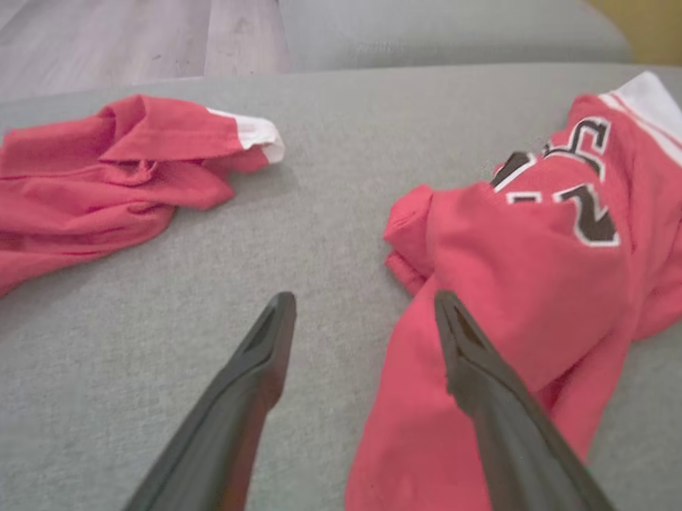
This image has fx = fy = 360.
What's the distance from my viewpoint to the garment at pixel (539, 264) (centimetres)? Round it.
12 centimetres

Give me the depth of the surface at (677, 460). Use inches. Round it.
6 inches

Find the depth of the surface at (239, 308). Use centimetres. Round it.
19 centimetres

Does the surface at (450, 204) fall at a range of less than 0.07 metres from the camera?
No

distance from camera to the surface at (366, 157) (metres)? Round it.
0.26 metres

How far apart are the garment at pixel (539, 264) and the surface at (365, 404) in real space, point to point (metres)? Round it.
0.10 metres

